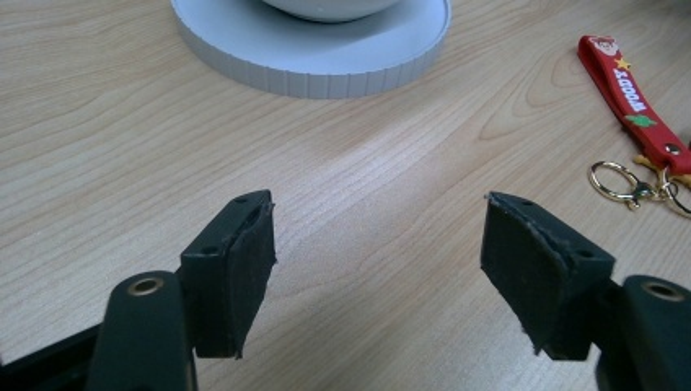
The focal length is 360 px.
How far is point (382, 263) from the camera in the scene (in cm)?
13.8

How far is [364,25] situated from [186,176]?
0.130m

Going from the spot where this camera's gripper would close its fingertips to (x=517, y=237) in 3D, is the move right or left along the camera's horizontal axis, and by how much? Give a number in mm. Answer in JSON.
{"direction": "right", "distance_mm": 31}

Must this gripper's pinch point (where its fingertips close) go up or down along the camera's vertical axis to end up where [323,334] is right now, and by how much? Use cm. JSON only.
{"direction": "down", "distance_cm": 4.0}

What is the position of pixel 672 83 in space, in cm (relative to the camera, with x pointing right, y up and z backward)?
(21.0, 7.2, -22.6)

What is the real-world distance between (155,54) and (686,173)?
0.919 ft

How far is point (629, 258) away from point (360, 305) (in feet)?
0.397

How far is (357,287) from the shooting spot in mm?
132

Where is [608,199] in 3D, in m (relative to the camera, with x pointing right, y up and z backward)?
(0.126, -0.002, -0.169)

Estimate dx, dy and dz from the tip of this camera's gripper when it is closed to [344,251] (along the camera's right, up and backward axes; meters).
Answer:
(-0.010, -0.015, -0.026)

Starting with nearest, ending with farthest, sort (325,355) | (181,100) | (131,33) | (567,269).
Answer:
(567,269) < (325,355) < (181,100) < (131,33)

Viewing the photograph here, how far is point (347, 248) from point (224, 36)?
5.05 inches

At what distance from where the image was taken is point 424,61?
19.8 cm

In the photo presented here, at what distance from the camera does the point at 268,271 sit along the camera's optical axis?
9.3 cm

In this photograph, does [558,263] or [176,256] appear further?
[176,256]

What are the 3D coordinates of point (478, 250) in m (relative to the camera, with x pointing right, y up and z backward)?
(0.055, -0.022, -0.146)

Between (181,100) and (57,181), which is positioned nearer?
(57,181)

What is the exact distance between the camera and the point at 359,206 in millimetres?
151

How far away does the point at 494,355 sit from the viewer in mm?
124

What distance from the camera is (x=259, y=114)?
17.4 centimetres

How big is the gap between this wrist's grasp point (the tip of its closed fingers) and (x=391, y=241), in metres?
0.034

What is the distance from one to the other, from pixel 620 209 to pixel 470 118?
0.272ft

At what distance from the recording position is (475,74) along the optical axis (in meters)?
0.210

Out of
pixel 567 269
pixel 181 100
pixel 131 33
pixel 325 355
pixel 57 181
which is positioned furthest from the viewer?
pixel 131 33

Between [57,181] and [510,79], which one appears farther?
[510,79]

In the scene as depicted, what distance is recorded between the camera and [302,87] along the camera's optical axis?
179mm

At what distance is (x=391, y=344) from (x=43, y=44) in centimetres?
22.5
